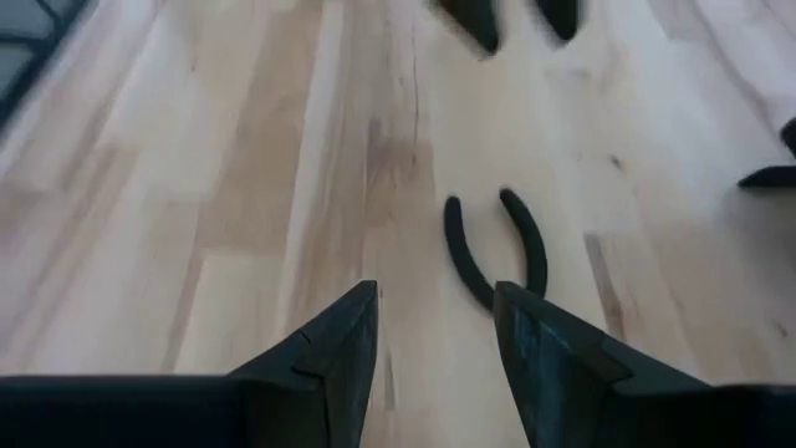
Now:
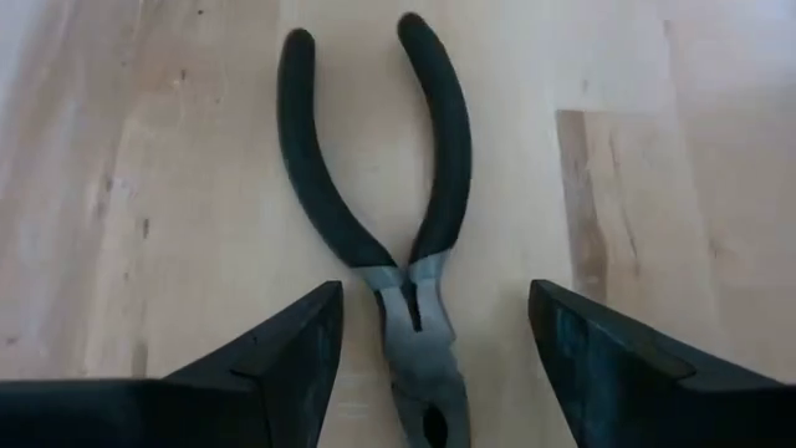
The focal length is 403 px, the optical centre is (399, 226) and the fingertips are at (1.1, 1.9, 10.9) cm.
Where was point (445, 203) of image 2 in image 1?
[538, 277]
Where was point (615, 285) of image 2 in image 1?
[627, 322]
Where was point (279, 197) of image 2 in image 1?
[449, 279]
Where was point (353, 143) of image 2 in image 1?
[483, 251]
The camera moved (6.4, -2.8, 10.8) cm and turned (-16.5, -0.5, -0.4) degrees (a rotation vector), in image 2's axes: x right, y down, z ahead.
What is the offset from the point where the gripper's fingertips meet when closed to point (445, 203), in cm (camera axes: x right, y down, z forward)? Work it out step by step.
Match in image 1: (538, 277)
Lens distortion: small
With the camera's turn undone = (538, 277) rotated by (16.5, 0.5, 0.4) degrees = (543, 161)
Parallax in x = 543 - 445 = 98 px
Pixels from centre = 543 - 399 = 144 px
Depth = (focal length · move right - pixels from centre · move ahead) / parallax = (403 · 6.4 - 144 · 10.8) / 98 = (2579.2 - 1555.2) / 98 = 1024 / 98 = 10.4 cm
Right of the camera = (x - centre x) · depth / focal length = (445 - 399) · 10.4 / 403 = 1.2 cm
Down from the camera = (y - centre y) · depth / focal length = (203 - 226) · 10.4 / 403 = -0.6 cm
Offset = (right, down, depth) - fingertips = (1.2, -0.6, 10.4) - (1.1, 1.9, 10.9) = (0.1, -2.5, -0.5) cm
Would closing now pinch that exact spot? no
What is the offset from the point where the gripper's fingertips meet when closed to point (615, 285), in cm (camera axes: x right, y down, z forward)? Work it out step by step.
Match in image 1: (627, 322)
Lens distortion: small
With the camera's turn undone = (627, 322) rotated by (16.5, 0.5, 0.4) degrees = (625, 206)
Parallax in y = 206 - 285 = -79 px
Pixels from centre = 206 - 226 = -20 px
Depth = (focal length · move down - pixels from centre · move ahead) / parallax = (403 · (-2.8) - (-20) · 10.8) / (-79) = (-1128.4 - (-216)) / (-79) = -912.4 / (-79) = 11.5 cm
Right of the camera = (x - centre x) · depth / focal length = (615 - 399) · 11.5 / 403 = 6.2 cm
Down from the camera = (y - centre y) · depth / focal length = (285 - 226) · 11.5 / 403 = 1.7 cm
Offset = (right, down, depth) - fingertips = (6.2, 1.7, 11.5) - (1.1, 1.9, 10.9) = (5.1, -0.2, 0.6) cm
Would closing now pinch that exact spot? no
